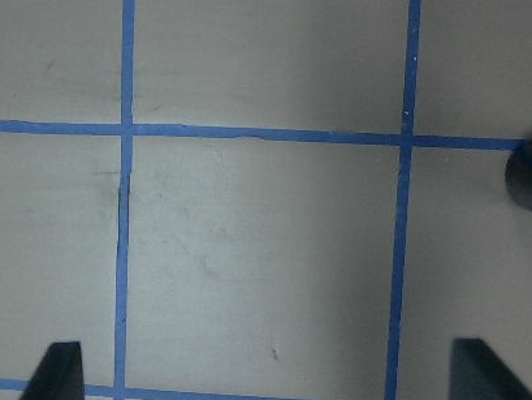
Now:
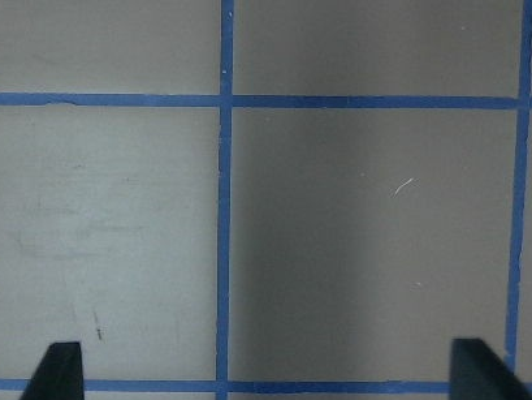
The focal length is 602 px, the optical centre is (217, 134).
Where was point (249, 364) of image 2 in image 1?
[414, 390]
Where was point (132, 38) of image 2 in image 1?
[319, 78]
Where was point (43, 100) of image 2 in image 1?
[233, 134]
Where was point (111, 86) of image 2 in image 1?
[297, 123]
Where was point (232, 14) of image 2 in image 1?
[416, 59]
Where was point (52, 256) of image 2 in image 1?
[234, 279]
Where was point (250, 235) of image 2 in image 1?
[423, 268]
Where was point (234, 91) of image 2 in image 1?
[415, 132]
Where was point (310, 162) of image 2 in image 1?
[485, 201]
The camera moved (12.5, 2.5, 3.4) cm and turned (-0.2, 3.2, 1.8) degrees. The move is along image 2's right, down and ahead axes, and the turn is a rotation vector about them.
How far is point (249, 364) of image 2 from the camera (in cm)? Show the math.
Same point in image 1: (414, 390)
Lens distortion: small
Corrected for the turn = (414, 390) rotated by (0.2, -3.2, -1.8) degrees = (385, 378)
Disparity in x = 385 - 249 = 136 px
Pixels from centre = 385 - 217 = 168 px
Depth = (focal length · move right - pixels from centre · move ahead) / disparity = (602 · 12.5 - 168 · 3.4) / 136 = (7525 - 571.2) / 136 = 6953.8 / 136 = 51.1 cm
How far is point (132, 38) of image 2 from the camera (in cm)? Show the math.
Same point in image 1: (319, 78)
Lens distortion: small
Corrected for the turn = (319, 78) rotated by (0.2, -3.2, -1.8) degrees = (283, 74)
Disparity in x = 283 - 132 = 151 px
Pixels from centre = 283 - 217 = 66 px
Depth = (focal length · move right - pixels from centre · move ahead) / disparity = (602 · 12.5 - 66 · 3.4) / 151 = (7525 - 224.4) / 151 = 7300.6 / 151 = 48.3 cm
